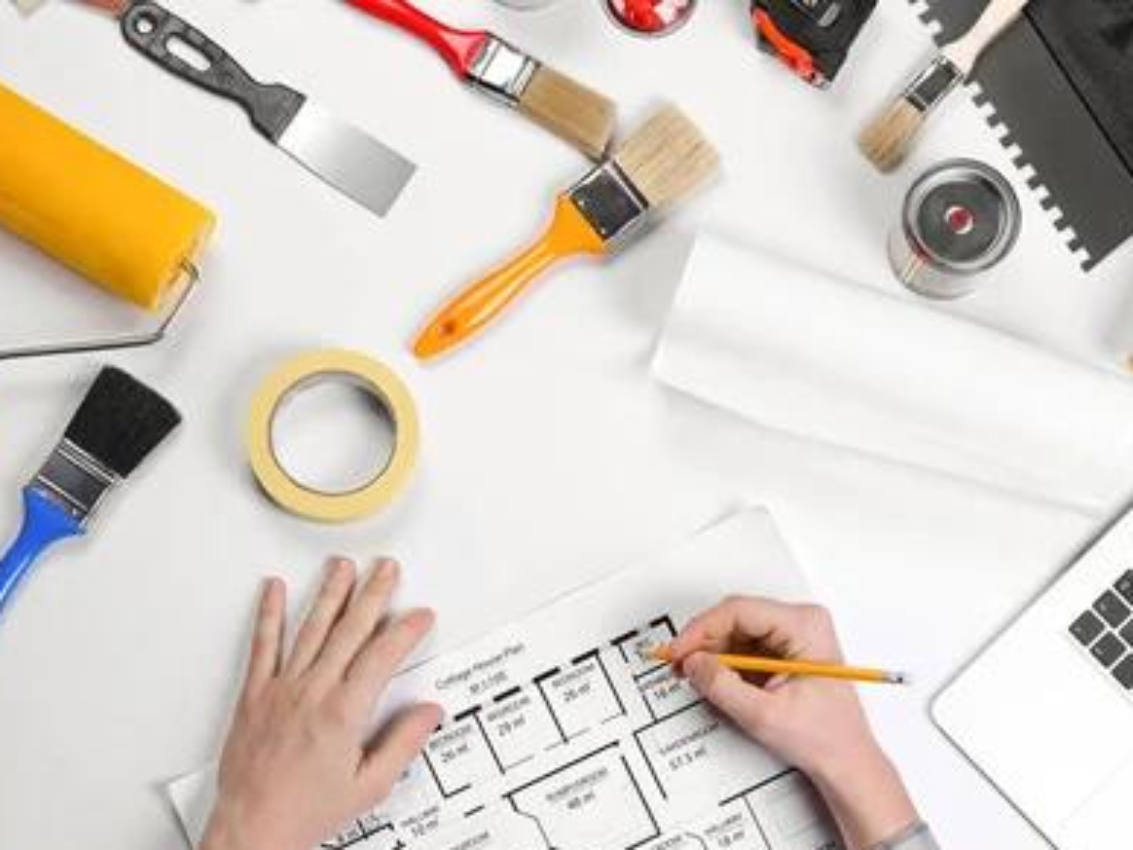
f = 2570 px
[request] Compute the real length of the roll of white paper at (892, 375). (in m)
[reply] 0.29 m or so.
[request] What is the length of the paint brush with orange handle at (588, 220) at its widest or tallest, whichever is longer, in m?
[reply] Around 0.22 m, longest side.
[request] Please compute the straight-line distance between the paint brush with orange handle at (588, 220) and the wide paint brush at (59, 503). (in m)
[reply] About 0.36 m, straight-line.
